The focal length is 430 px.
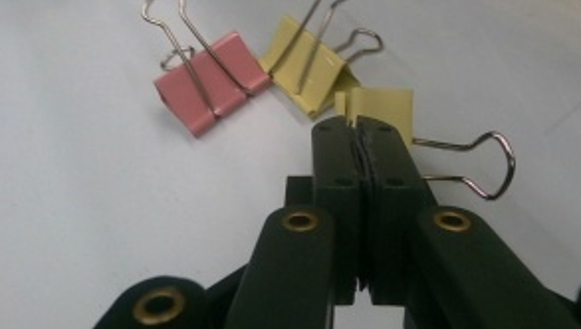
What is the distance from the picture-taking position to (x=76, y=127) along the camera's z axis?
19.7 cm

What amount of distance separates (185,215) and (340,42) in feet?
0.348

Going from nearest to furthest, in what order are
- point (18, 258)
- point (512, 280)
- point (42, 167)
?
point (512, 280), point (18, 258), point (42, 167)

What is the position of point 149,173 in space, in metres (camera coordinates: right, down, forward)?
(-0.057, 0.003, 0.178)

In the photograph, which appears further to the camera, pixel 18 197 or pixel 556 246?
pixel 18 197

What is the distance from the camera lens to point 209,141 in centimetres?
18.2

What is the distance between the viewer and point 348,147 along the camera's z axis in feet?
0.335

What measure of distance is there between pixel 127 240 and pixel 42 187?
5.0 centimetres

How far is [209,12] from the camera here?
0.227m

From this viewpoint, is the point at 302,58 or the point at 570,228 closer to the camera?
the point at 570,228

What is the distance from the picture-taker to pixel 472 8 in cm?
20.0

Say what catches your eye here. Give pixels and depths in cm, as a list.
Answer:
- pink clip (213, 82): 18.0 cm

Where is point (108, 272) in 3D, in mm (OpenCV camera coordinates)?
(-64, 38, 158)

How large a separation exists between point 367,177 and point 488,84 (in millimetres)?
114

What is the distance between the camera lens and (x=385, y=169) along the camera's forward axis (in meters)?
0.089

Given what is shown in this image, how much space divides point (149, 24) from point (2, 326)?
15.1 cm

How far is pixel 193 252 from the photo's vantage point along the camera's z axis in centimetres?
15.8

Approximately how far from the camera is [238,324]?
0.181 ft
